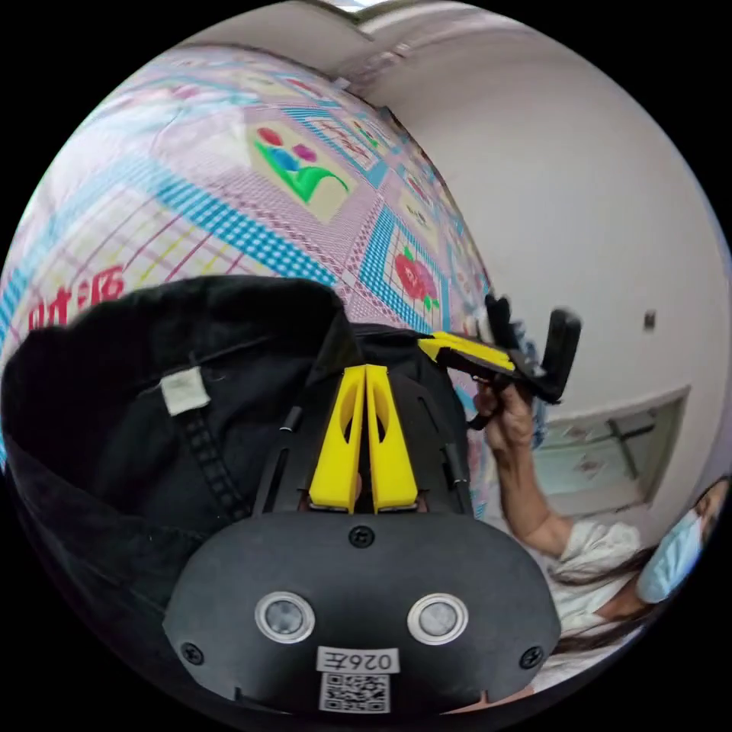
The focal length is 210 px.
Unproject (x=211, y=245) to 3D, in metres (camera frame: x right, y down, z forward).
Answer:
(-0.117, -0.095, 0.116)

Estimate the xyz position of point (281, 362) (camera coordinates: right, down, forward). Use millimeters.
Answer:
(-58, -7, 134)

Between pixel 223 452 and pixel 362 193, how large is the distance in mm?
407

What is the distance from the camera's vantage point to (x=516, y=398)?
0.737 feet

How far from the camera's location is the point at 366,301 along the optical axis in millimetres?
233

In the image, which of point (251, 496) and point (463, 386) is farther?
point (463, 386)

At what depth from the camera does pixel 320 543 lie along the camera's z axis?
0.145 feet

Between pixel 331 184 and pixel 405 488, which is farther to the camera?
pixel 331 184

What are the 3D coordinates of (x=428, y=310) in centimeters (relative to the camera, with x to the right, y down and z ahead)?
(10.5, -11.1, 36.2)

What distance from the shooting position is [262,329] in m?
0.127

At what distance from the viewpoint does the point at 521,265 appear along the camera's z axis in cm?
88.6

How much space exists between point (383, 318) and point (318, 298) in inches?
5.06

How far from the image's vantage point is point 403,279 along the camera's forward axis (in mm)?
316

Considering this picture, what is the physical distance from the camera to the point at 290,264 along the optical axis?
0.166 metres

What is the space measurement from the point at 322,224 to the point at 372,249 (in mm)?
87

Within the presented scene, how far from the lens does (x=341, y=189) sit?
0.814 feet

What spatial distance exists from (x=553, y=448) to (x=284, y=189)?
2.986m

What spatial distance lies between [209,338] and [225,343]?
0.010 meters

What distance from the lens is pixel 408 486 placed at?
0.066 m

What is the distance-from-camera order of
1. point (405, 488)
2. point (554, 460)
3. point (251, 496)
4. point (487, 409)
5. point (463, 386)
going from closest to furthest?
point (405, 488)
point (251, 496)
point (487, 409)
point (463, 386)
point (554, 460)

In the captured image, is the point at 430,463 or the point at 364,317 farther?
the point at 364,317

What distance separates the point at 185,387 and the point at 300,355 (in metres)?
0.077

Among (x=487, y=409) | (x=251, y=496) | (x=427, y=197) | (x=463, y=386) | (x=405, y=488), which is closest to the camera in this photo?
(x=405, y=488)
